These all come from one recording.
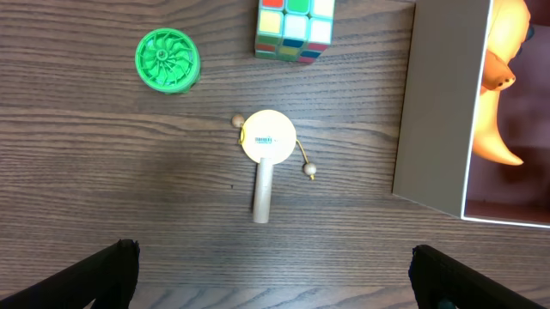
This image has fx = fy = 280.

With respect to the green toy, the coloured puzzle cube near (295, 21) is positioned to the right in the frame.
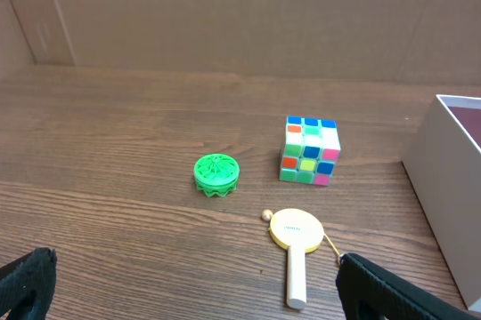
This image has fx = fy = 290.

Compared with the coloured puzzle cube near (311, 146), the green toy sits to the left in the photo.
